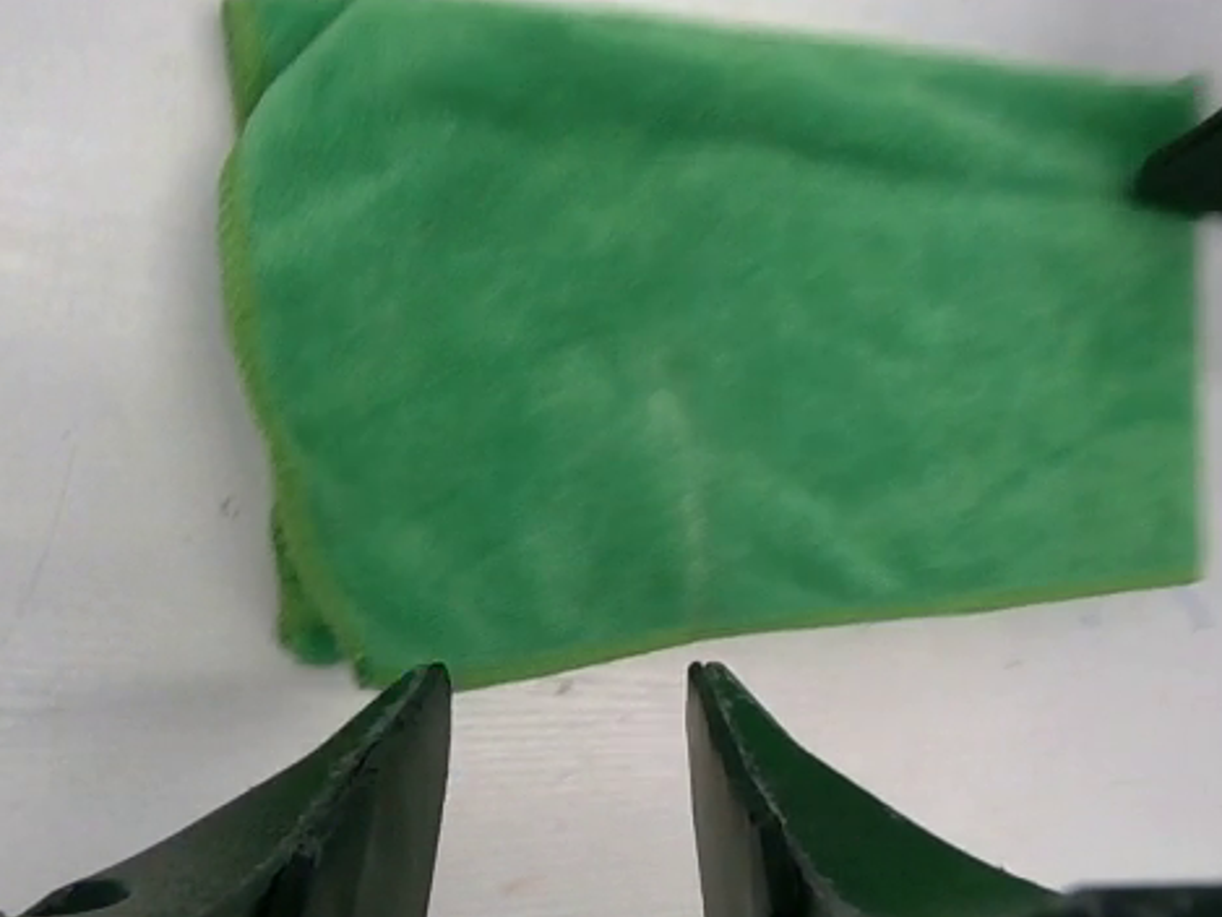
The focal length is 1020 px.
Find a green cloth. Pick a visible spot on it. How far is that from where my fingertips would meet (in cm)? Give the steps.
Where the fingertips would meet: at (570, 679), depth ≈ 14.8 cm
Green cloth: at (652, 332), depth ≈ 24.8 cm
Ahead = object depth − fingertip depth = 24.8 − 14.8 = 10.0 cm
Right of the fingertips ≈ 1.4 cm
Down from the fingertips ≈ -6.8 cm
Total distance = √(ahead² + right² + down²) = √(10.0² + 1.4² + (-6.8)²) = 12.2 cm
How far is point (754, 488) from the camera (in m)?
0.258
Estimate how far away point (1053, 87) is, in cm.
28.6
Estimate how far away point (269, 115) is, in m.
0.211
